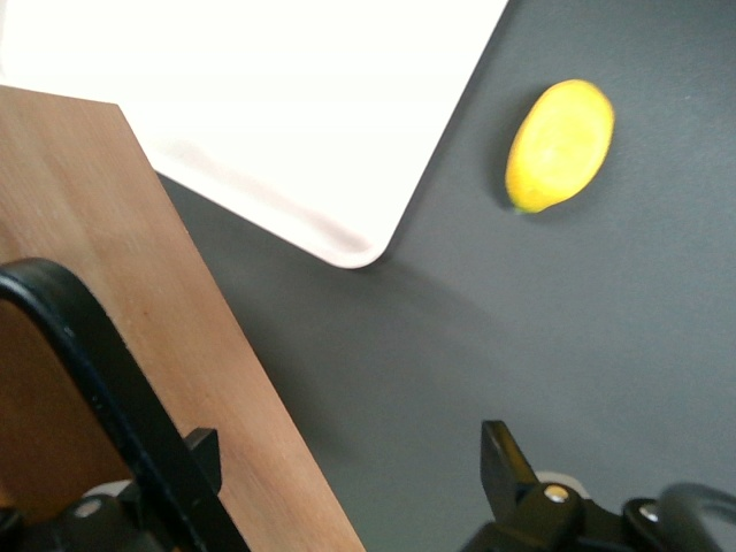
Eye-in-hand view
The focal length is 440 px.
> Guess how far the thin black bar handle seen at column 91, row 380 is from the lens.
3.7 inches.
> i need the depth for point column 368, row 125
12.7 inches.
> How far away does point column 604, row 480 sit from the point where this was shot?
14.6 inches.
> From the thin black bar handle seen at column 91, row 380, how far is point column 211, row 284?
4.6 inches.
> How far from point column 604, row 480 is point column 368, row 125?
13.7 inches.
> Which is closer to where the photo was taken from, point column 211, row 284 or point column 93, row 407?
Point column 93, row 407.
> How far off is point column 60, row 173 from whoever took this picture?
6.6 inches.
